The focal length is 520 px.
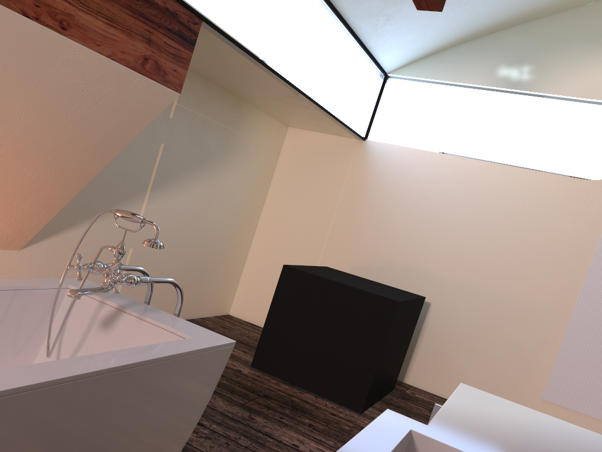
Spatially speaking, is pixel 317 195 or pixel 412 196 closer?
pixel 412 196

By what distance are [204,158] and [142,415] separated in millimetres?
2801

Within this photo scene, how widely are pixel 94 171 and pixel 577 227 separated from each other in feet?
11.0

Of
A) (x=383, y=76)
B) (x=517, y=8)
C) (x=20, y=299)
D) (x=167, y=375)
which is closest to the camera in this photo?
(x=167, y=375)

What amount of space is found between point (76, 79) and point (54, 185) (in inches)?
26.8

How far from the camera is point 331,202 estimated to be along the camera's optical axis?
15.6ft

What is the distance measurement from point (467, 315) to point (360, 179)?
4.85 ft

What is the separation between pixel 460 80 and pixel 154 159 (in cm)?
259

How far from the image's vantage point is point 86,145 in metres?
2.46

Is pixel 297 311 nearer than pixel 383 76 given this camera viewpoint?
Yes

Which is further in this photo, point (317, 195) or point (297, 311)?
point (317, 195)

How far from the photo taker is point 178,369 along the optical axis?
5.30 ft

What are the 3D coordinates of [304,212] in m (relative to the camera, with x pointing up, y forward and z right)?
(0.32, 4.86, 0.04)

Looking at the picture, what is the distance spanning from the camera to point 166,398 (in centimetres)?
161

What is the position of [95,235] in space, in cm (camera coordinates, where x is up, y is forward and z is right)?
(7, 335, -132)

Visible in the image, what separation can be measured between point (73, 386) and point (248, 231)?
12.3 feet

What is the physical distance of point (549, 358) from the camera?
12.9 ft

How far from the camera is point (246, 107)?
434 cm

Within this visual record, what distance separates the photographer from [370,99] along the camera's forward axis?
4.62 meters

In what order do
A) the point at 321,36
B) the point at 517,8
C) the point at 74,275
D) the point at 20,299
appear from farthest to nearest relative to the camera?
the point at 517,8, the point at 321,36, the point at 74,275, the point at 20,299

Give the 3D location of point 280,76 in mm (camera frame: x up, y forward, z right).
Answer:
(1045, 3194, -124)

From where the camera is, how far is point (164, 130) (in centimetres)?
360

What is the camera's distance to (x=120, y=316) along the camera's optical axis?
6.30ft
